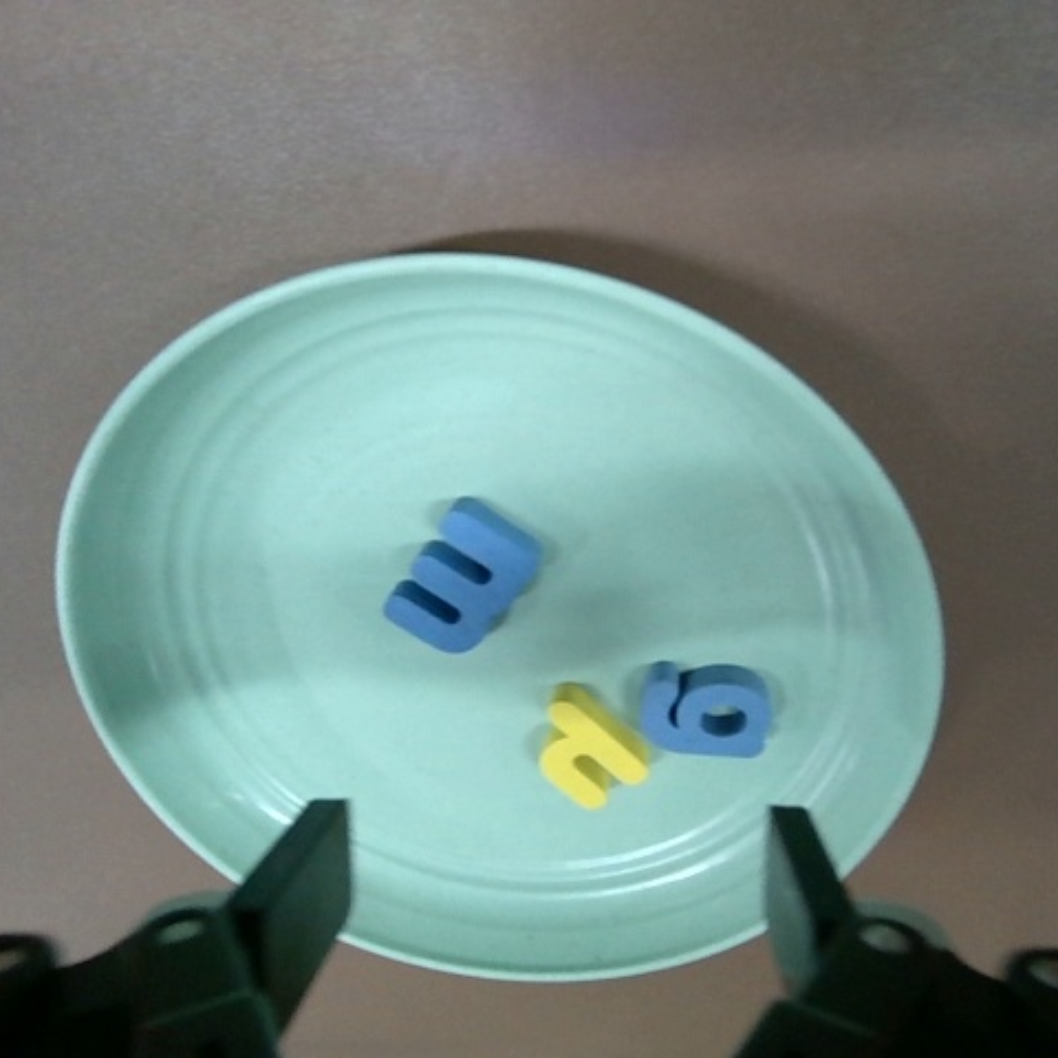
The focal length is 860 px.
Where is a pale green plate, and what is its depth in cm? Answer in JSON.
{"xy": [234, 397], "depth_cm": 17.9}
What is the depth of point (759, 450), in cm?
17.8
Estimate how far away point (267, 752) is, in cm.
23.1
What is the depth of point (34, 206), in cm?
17.5
